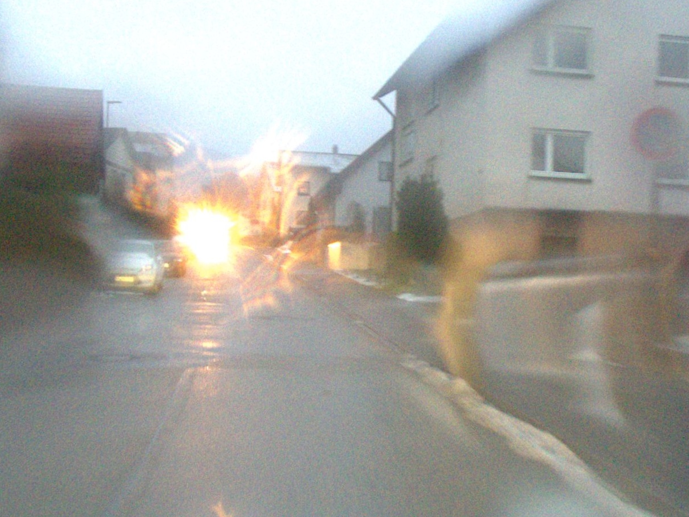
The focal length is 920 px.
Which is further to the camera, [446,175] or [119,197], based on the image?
[119,197]

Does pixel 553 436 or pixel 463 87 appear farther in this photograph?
pixel 463 87

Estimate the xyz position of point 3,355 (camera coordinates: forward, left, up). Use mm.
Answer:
(13225, 4809, -1295)

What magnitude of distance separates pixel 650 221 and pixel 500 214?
15.3ft

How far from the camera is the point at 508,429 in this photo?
309 inches

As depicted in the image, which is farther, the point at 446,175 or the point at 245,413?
the point at 446,175

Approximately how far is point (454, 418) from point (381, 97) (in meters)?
31.1

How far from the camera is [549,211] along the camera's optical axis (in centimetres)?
2668

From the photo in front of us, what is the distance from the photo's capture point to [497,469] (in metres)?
6.68

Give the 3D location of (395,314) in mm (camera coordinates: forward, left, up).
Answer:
(20522, -1125, -1183)

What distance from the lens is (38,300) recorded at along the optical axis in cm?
2101

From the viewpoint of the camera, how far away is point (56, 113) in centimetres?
4366

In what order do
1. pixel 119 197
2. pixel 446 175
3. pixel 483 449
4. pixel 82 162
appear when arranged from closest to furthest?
1. pixel 483 449
2. pixel 446 175
3. pixel 82 162
4. pixel 119 197

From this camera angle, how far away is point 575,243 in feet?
87.9

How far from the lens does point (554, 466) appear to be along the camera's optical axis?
6.74 meters

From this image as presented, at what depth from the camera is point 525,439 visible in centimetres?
745

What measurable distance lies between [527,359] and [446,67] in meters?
20.0

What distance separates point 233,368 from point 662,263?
18821 millimetres

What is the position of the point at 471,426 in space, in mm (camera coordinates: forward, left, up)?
(8208, -1125, -1420)

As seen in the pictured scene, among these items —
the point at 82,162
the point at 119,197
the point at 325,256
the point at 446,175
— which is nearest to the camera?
the point at 446,175

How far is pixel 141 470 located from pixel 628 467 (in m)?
3.42

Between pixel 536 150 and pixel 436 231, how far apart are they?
22.5 feet

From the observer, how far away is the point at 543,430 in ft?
25.3
